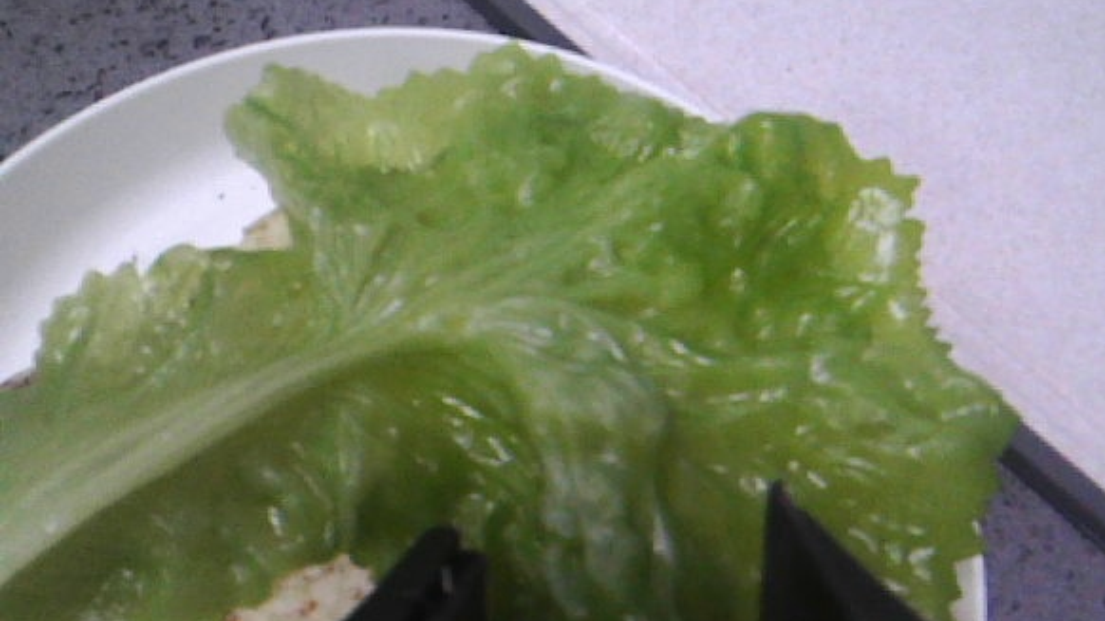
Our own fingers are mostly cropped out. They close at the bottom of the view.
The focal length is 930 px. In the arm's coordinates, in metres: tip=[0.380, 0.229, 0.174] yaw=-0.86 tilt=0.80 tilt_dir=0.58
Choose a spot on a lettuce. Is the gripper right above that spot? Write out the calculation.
Lettuce: at (566, 310)
Spot straight below the gripper: (623, 596)
Error right in the picture ≈ -0.007 m
Error up in the picture ≈ 0.039 m
Picture right, in the arm's axes = (cos(yaw), sin(yaw)) = (cos(-0.86), sin(-0.86)) = (0.652, -0.758)
Picture up, in the arm's axes = (-sin(yaw), cos(yaw)) = (0.758, 0.652)
Move = error right × picture right + error up × picture up = -0.007 × (0.652, -0.758) + 0.039 × (0.758, 0.652) = (0.025, 0.031) m
Target = tip + move = (0.380, 0.229) + (0.025, 0.031) = (0.405, 0.260) m
Distance to move = √(0.025² + 0.031²) = 0.040 m
Lined up (within 0.02 m)? 0.040 ≥ 0.02, so no
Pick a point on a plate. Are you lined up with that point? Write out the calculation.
Plate: at (141, 175)
Spot straight below the gripper: (623, 596)
Error right in the picture ≈ -0.082 m
Error up in the picture ≈ 0.078 m
Picture right, in the arm's axes = (cos(yaw), sin(yaw)) = (cos(-0.86), sin(-0.86)) = (0.652, -0.758)
Picture up, in the arm's axes = (-sin(yaw), cos(yaw)) = (0.758, 0.652)
Move = error right × picture right + error up × picture up = -0.082 × (0.652, -0.758) + 0.078 × (0.758, 0.652) = (0.006, 0.113) m
Target = tip + move = (0.380, 0.229) + (0.006, 0.113) = (0.386, 0.342) m
Distance to move = √(0.006² + 0.113²) = 0.113 m
Lined up (within 0.02 m)? 0.113 ≥ 0.02, so no
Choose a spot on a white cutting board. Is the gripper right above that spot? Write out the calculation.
White cutting board: at (1018, 52)
Spot straight below the gripper: (623, 596)
Error right in the picture ≈ 0.096 m
Error up in the picture ≈ 0.123 m
Picture right, in the arm's axes = (cos(yaw), sin(yaw)) = (cos(-0.86), sin(-0.86)) = (0.652, -0.758)
Picture up, in the arm's axes = (-sin(yaw), cos(yaw)) = (0.758, 0.652)
Move = error right × picture right + error up × picture up = 0.096 × (0.652, -0.758) + 0.123 × (0.758, 0.652) = (0.156, 0.007) m
Target = tip + move = (0.380, 0.229) + (0.156, 0.007) = (0.536, 0.236) m
Distance to move = √(0.156² + 0.007²) = 0.156 m
Lined up (within 0.02 m)? 0.156 ≥ 0.02, so no
